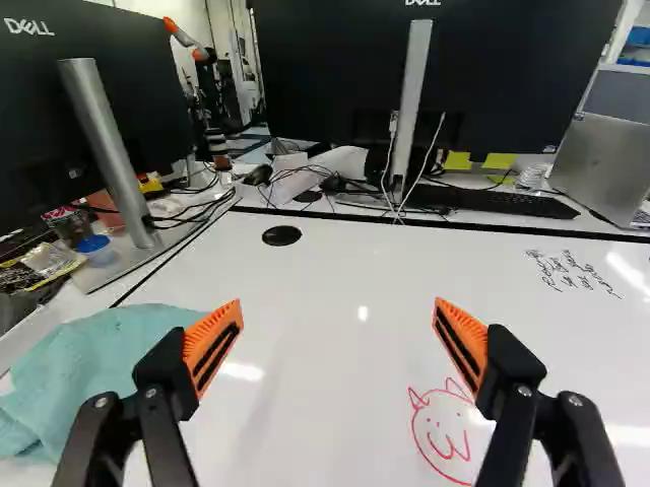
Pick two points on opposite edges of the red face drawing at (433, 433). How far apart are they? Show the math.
True span ≈ 5.4 cm
Endpoints: (414, 435), (465, 431)
Span in pixels = √((465 − 414)² + (435 − 431)²) = 51 px
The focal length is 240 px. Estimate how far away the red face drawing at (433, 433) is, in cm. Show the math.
Distance = focal length × true span ÷ span in pixels = 240 × 5.4 ÷ 51 = 25.4 cm
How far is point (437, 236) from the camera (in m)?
0.555
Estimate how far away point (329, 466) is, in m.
0.220
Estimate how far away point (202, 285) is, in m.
0.415
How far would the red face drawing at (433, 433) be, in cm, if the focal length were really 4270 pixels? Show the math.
Distance = focal length × true span ÷ span in pixels = 4270 × 5.4 ÷ 51 = 452.1 cm
